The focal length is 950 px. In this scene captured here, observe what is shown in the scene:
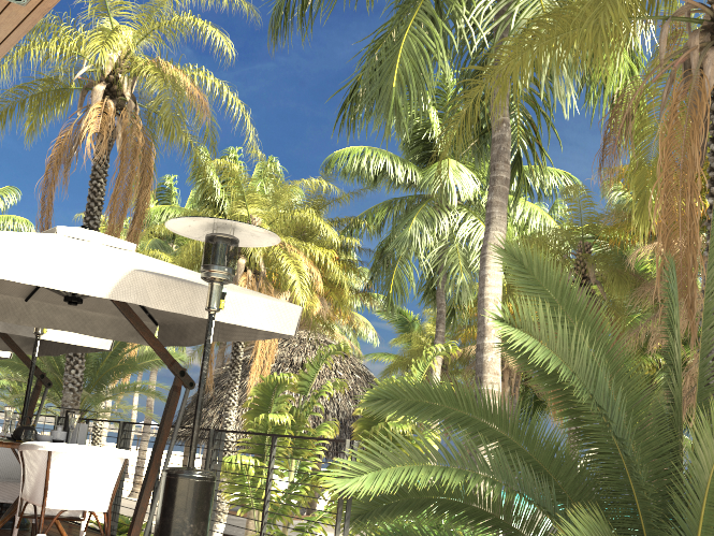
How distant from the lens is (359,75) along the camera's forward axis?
16.1m

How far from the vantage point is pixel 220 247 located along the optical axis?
5671 millimetres

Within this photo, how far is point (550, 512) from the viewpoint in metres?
6.07

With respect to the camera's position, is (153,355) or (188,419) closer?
(153,355)

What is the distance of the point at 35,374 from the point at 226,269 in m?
5.16

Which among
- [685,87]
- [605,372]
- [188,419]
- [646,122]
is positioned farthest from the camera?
[188,419]

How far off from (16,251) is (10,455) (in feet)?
8.45

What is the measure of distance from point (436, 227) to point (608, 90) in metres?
12.4

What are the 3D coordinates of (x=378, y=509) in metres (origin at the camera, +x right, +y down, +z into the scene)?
(0.17, 1.94, 7.61)

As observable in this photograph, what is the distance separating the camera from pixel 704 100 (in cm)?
853

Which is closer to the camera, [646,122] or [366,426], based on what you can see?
[646,122]

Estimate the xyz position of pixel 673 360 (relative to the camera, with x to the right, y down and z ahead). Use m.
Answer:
(2.40, 0.70, 7.24)

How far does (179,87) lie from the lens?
19226 mm

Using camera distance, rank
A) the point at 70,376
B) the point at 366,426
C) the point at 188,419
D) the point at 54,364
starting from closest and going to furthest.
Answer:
the point at 366,426 → the point at 70,376 → the point at 54,364 → the point at 188,419

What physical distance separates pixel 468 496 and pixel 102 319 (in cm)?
344

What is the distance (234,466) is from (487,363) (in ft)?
13.2

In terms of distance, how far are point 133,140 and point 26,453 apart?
1500cm

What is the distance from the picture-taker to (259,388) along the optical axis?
15.0 m

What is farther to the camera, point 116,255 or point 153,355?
point 153,355

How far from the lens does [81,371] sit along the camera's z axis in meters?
19.9

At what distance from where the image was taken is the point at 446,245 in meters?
31.0

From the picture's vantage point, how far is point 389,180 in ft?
107

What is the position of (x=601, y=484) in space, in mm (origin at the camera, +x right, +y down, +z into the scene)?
(1722, 1527, 6693)
